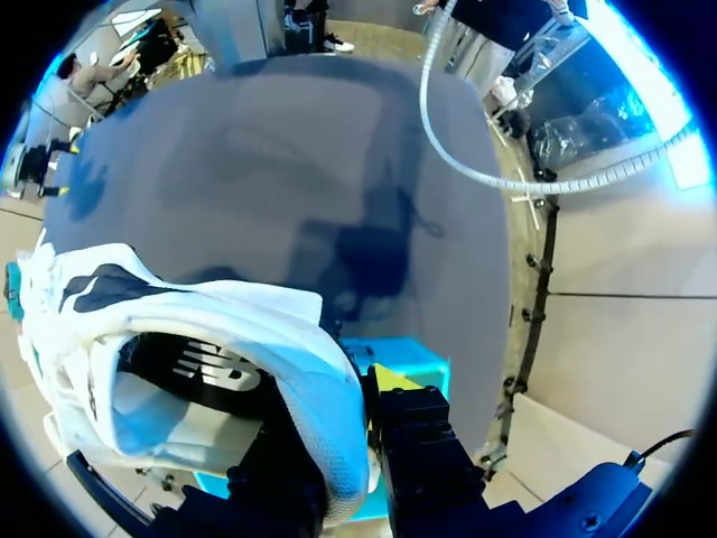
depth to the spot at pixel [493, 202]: 42.8 centimetres.
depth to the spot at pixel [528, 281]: 131.3 centimetres.
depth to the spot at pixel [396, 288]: 39.4 centimetres.
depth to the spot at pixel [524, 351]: 128.8 centimetres.
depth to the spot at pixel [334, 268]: 38.2 centimetres.
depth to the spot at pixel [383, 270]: 39.2 centimetres.
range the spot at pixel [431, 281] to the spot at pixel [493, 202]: 23.2 centimetres.
